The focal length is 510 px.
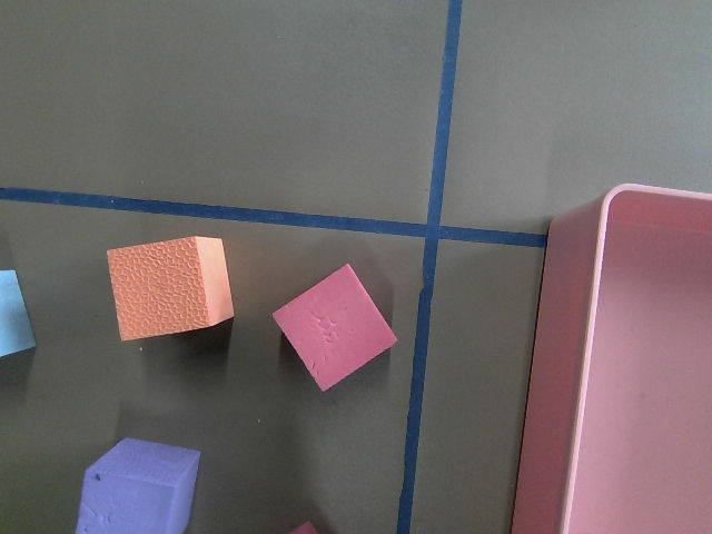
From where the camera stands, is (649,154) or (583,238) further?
(649,154)

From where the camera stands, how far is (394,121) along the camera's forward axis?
1.276 feet

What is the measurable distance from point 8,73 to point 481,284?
39.4 cm

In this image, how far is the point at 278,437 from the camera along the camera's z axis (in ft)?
1.304

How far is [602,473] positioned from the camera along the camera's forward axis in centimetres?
39.5

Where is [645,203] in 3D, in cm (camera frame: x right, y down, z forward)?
(18.2, -3.9, 32.4)

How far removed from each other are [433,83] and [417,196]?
0.085 meters

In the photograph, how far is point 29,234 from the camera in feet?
1.290

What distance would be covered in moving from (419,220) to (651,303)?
0.187 m

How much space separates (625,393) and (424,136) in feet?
0.817

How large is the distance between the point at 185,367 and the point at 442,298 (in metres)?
0.204

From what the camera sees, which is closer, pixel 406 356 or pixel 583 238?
pixel 583 238

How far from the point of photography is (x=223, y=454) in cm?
39.8

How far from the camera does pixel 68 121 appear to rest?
15.35 inches

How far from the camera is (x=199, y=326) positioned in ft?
1.095

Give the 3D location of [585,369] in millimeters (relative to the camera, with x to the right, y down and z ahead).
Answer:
(132, 60, 297)

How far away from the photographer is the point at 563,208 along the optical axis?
391 mm

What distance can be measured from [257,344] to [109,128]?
199 millimetres

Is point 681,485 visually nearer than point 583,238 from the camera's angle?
No

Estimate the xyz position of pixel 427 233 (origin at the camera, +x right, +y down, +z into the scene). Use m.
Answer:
(0.054, -0.025, 0.392)

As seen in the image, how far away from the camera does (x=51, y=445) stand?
0.398m
